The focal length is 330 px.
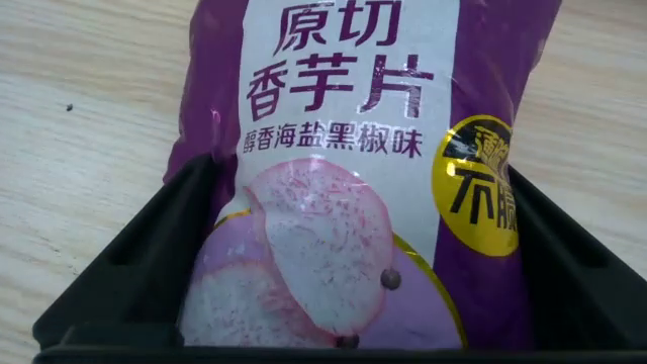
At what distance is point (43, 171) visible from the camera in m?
0.151

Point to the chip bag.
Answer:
[334,101]

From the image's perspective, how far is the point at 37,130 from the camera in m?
0.157

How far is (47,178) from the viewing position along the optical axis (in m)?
0.150
